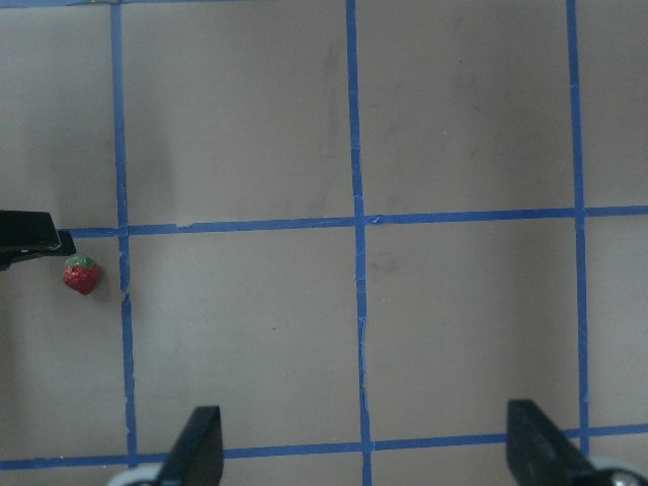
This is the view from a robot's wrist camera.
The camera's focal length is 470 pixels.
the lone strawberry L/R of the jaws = left
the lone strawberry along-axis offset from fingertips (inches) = 11.5
